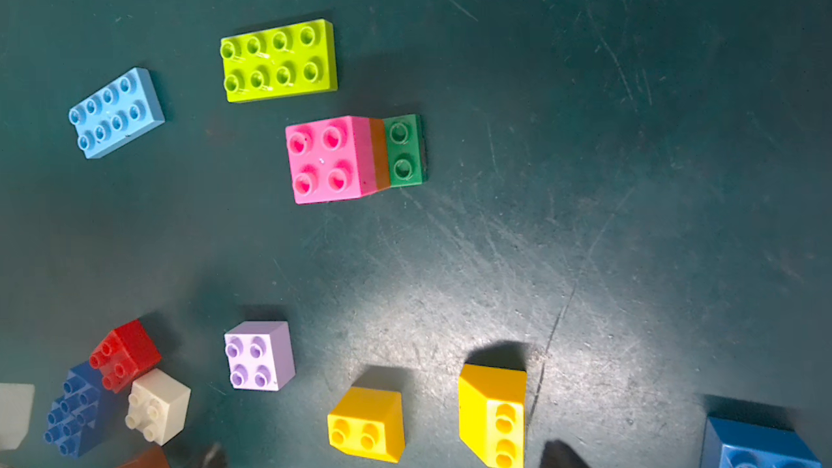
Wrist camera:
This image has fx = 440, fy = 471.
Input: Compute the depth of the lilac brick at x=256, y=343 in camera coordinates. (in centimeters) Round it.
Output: It's 25 cm away.
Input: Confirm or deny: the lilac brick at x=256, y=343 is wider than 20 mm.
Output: Yes
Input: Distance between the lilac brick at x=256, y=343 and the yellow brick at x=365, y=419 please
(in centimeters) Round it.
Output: My estimate is 7 cm.
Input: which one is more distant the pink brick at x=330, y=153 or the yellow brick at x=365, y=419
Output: That's the yellow brick.
